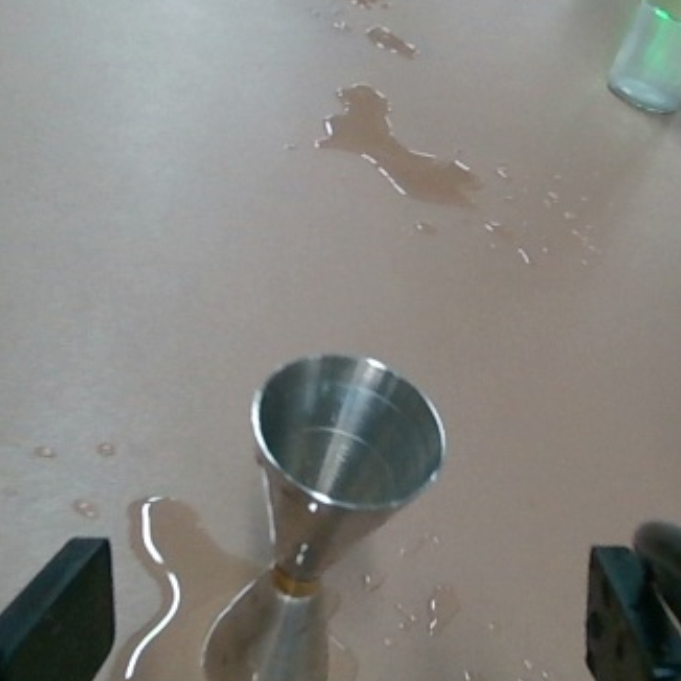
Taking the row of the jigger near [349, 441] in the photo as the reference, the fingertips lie below it.
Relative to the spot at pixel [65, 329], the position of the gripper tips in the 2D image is lower.
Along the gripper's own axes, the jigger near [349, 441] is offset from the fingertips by 0.1 in left, 0.5 in up and 2.3 in forward.
